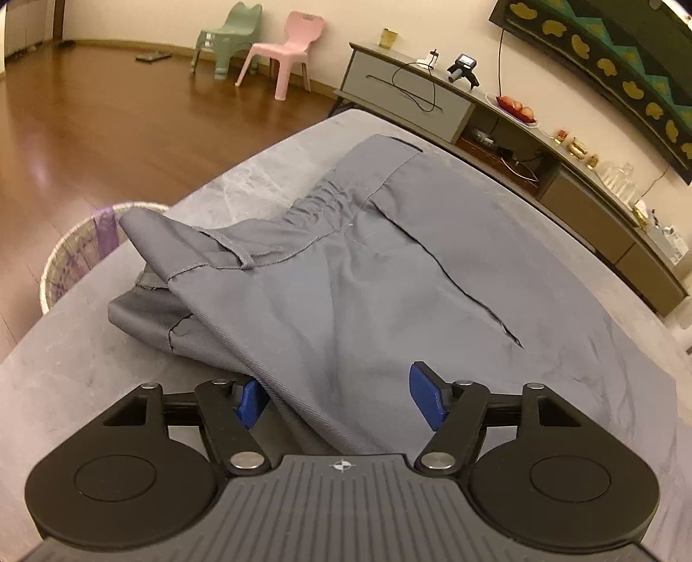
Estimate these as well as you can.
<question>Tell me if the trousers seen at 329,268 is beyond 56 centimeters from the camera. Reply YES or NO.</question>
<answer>NO</answer>
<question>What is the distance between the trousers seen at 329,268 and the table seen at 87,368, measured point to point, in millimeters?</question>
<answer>172</answer>
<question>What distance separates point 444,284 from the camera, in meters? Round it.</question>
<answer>0.25</answer>
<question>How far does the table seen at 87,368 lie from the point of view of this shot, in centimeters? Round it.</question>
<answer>14</answer>
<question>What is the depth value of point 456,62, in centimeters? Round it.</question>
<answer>118</answer>
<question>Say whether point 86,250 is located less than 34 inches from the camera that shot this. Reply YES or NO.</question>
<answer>YES</answer>
